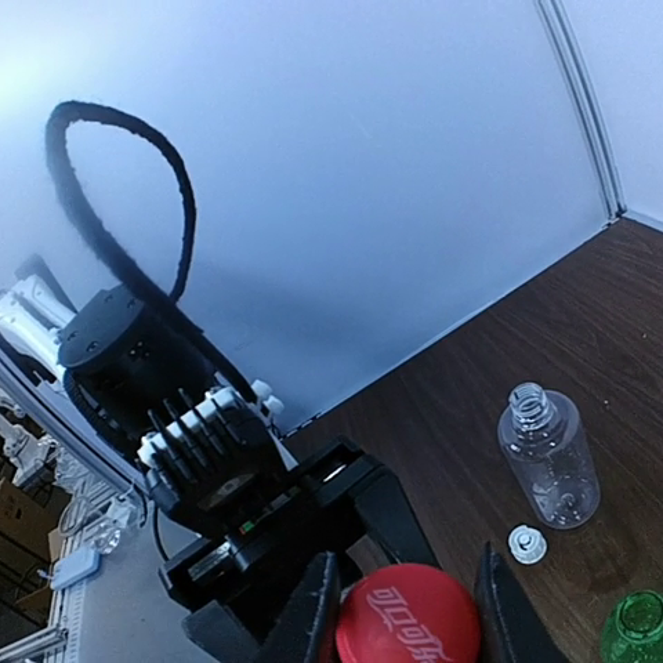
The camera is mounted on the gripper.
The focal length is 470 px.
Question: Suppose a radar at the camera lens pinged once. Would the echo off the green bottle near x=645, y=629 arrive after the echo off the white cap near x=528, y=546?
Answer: no

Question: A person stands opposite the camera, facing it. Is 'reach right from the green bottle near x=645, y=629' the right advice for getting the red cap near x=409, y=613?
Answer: yes

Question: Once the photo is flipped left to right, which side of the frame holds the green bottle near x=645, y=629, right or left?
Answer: left

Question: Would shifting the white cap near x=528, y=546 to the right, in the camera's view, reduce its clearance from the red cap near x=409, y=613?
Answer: no

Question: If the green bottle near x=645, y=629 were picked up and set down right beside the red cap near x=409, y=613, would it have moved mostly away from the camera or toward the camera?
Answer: toward the camera

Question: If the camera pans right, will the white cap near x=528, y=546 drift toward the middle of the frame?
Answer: yes

